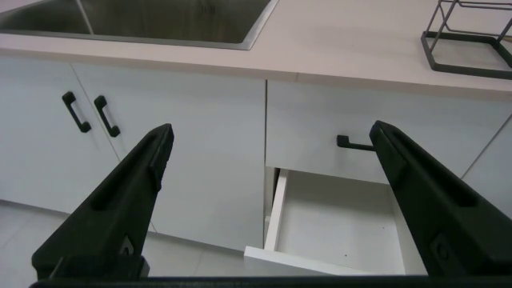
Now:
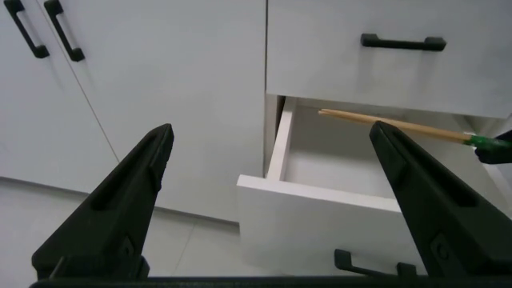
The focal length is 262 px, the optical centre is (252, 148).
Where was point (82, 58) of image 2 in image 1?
[118, 133]
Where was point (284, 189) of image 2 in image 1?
[277, 260]
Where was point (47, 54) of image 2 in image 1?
[89, 128]
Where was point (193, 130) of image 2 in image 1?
[205, 185]
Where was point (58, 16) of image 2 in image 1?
[103, 108]
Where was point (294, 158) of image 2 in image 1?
[288, 205]
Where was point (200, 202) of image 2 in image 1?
[209, 234]
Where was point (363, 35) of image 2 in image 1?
[338, 136]
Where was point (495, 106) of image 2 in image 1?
hidden
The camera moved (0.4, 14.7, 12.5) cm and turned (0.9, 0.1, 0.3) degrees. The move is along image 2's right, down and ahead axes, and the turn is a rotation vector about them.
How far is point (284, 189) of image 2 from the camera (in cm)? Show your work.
Same point in image 1: (277, 260)
Lens distortion: small
Corrected for the turn = (277, 260) rotated by (-0.9, -0.1, -0.3) degrees = (277, 265)
Shift in y = 265 − 189 = 76 px
Pixels from centre = 265 − 148 = 117 px
Depth = (focal length × move down − pixels from centre × move ahead) ÷ shift = (262 × 14.7 − 117 × 12.5) ÷ 76 = (3851.4 − 1462.5) ÷ 76 = 2388.9 ÷ 76 = 31.4 cm
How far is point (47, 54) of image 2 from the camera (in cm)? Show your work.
Same point in image 1: (89, 128)
Lens distortion: small
Corrected for the turn = (89, 128) rotated by (-0.9, -0.1, -0.3) degrees = (88, 133)
Shift in y = 133 − 54 = 79 px
Pixels from centre = 133 − 148 = -15 px
Depth = (focal length × move down − pixels from centre × move ahead) ÷ shift = (262 × 14.7 − (-15) × 12.5) ÷ 79 = (3851.4 − (-187.5)) ÷ 79 = 4038.9 ÷ 79 = 51.1 cm
